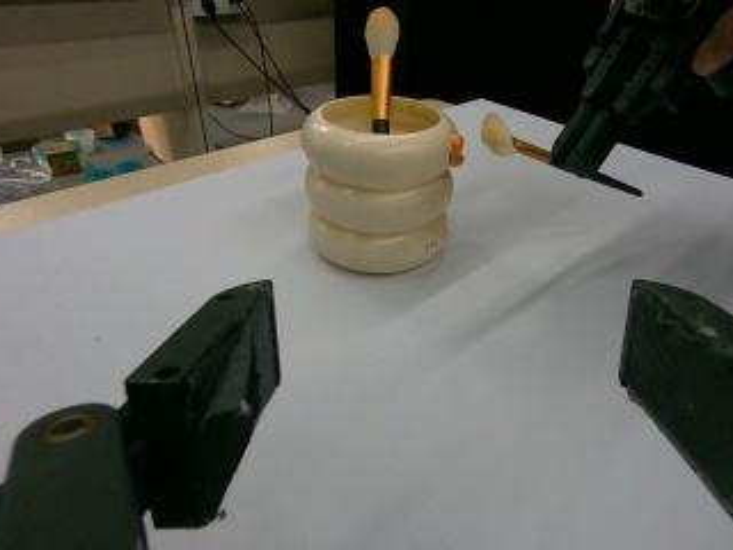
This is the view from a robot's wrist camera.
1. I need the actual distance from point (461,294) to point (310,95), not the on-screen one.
187.6 centimetres
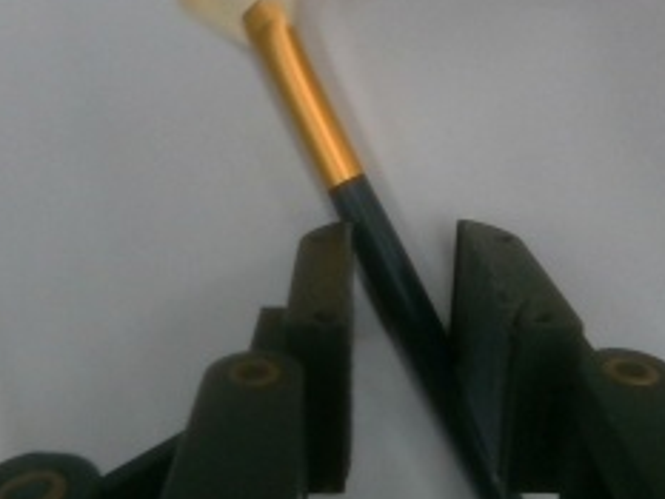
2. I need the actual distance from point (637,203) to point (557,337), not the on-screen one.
5.1 centimetres
